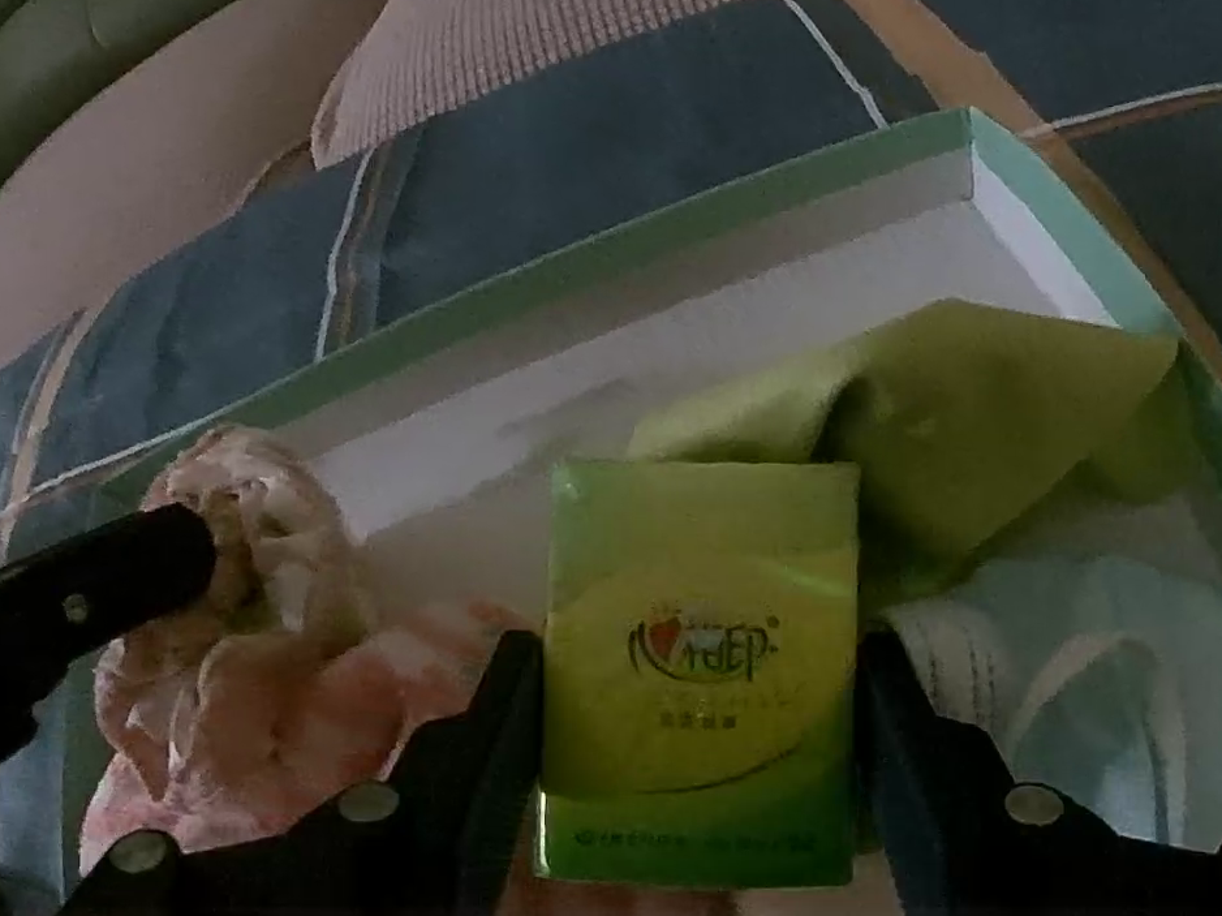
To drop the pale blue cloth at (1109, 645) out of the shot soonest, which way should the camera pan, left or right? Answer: Left
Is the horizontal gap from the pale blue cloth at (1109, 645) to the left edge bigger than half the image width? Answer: Yes
